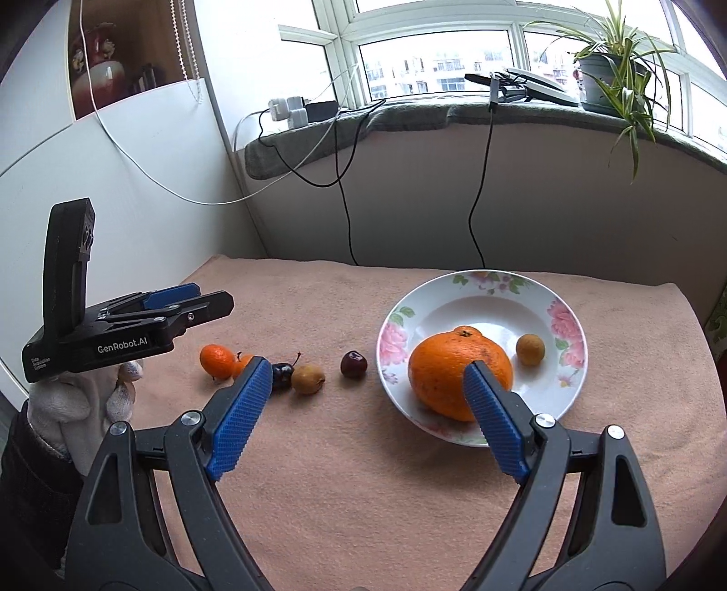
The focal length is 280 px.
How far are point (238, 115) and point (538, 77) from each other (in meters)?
0.784

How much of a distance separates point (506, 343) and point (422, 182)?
11.34 inches

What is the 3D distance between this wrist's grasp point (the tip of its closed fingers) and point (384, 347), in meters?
0.101

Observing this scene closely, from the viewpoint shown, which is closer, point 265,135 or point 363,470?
point 363,470

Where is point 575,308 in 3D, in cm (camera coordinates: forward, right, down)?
(23.8, 22.6, 2.2)

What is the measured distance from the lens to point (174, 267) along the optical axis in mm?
446

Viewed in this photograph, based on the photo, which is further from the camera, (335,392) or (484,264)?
(484,264)

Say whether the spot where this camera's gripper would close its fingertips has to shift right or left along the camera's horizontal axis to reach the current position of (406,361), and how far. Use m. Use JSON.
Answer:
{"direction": "right", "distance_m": 0.033}

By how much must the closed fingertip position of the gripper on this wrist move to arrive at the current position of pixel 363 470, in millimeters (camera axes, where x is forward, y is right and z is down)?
(42, -3, 96)

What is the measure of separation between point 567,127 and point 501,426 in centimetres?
42.1

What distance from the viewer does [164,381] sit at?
27.3 centimetres

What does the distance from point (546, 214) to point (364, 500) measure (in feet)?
1.449

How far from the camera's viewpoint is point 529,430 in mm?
64

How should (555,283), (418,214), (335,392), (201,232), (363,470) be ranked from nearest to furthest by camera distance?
(363,470), (335,392), (555,283), (418,214), (201,232)

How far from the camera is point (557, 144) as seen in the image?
29.6 centimetres

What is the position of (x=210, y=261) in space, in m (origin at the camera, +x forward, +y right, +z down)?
(0.515, -0.320, -0.054)

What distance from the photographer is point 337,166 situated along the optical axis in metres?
0.452

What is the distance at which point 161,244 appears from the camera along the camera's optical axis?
413mm

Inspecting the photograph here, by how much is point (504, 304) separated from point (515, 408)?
19.6 cm

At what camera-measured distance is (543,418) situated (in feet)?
0.221

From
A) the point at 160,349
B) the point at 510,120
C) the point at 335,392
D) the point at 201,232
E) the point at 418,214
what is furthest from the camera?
the point at 201,232

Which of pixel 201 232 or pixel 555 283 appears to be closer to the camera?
pixel 555 283

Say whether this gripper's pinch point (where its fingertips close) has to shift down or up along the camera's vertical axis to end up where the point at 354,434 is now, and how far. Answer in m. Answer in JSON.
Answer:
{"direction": "down", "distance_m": 0.079}

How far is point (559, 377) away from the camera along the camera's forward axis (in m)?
0.169

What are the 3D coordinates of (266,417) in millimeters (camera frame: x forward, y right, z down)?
(224, -90, 119)

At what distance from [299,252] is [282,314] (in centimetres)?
30.7

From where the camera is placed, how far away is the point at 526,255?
41.7cm
